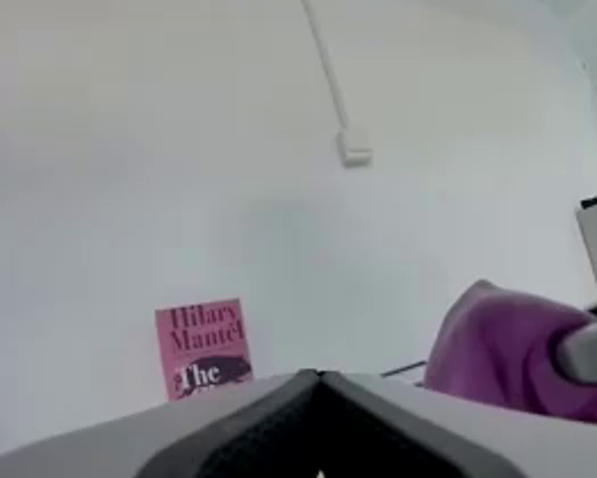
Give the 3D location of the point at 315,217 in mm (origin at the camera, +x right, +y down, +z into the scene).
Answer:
(40, -51, 806)

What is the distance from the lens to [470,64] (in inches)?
47.21

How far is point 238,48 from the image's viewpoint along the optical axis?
875 mm

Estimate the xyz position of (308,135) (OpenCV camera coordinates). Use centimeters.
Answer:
(2.6, -26.9, 86.3)

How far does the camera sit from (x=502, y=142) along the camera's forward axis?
111.7 centimetres

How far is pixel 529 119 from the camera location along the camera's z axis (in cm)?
123.2

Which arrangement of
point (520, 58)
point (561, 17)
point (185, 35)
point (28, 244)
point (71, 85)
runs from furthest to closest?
point (561, 17) > point (520, 58) > point (185, 35) > point (71, 85) > point (28, 244)

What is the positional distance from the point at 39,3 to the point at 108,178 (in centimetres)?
64.7

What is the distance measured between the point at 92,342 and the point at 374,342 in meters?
0.591

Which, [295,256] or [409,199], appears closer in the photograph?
[295,256]

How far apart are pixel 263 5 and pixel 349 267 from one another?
859 millimetres

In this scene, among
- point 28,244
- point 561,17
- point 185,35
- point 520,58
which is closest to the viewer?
point 28,244

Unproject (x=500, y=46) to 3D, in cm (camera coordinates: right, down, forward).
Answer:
(96.3, -90.5, 133.6)

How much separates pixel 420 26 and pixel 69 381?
1567mm

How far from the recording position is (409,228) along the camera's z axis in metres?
0.878

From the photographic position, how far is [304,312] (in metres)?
0.738

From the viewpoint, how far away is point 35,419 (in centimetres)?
52.8

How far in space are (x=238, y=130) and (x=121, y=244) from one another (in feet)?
1.243

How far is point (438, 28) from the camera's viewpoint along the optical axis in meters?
1.204

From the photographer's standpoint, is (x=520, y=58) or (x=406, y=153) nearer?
(x=406, y=153)

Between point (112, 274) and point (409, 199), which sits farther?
point (409, 199)

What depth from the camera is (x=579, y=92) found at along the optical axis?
1537 millimetres

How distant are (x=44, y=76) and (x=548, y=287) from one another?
63.30 inches
